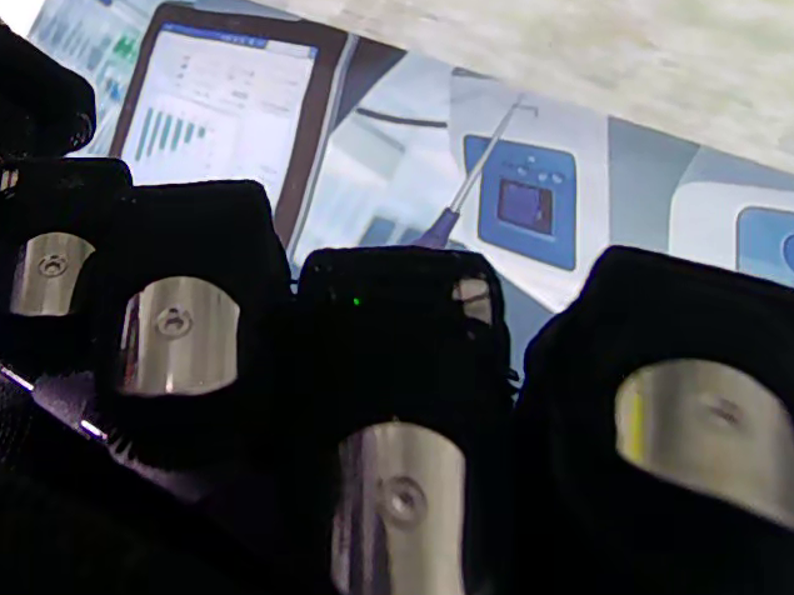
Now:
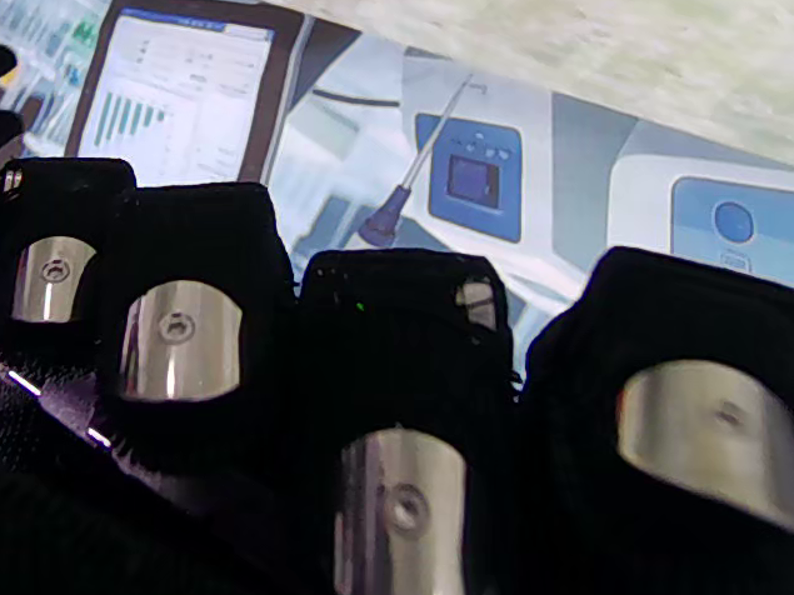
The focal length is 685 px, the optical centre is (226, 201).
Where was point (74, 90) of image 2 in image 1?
[115, 105]
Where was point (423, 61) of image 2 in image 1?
[471, 81]
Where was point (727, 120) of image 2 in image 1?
out of view
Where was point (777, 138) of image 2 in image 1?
out of view
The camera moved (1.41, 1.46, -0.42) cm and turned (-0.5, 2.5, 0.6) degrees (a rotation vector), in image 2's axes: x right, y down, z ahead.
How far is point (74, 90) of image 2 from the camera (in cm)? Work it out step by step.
Same point in image 1: (115, 105)
Lens distortion: small
With the camera's turn undone = (115, 105) rotated by (0.5, -2.5, -0.6) degrees = (83, 99)
Parallax in x = 83 - 74 = 9 px, too small to triangulate
Depth by eye ≈ 107.8 cm
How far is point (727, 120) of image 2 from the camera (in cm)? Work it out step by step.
Same point in image 1: out of view, so can't triangulate
Depth by eye ≈ 45.7 cm
